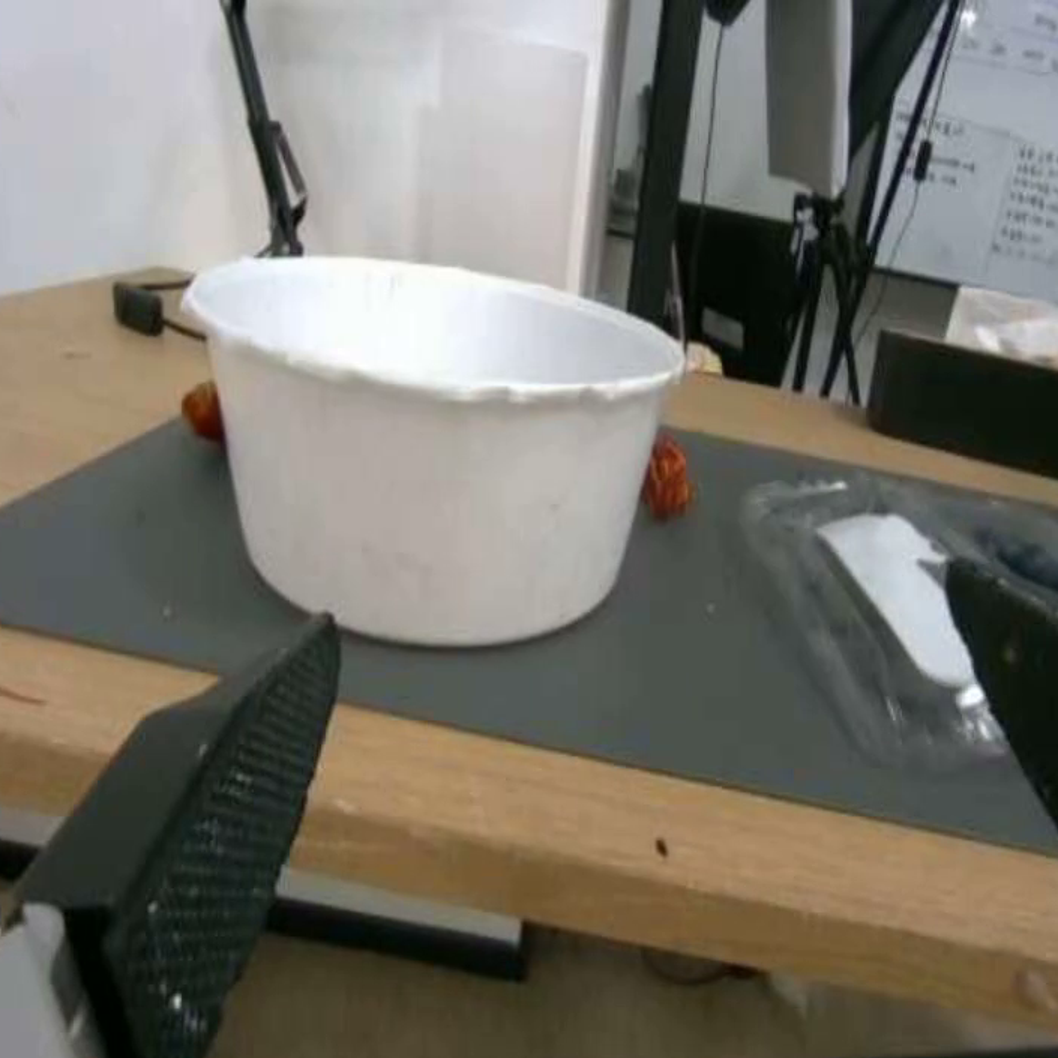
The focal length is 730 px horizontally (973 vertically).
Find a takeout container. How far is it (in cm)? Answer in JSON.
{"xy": [440, 429], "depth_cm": 25.8}
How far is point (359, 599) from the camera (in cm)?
29.5
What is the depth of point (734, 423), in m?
0.671
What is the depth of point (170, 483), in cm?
39.3
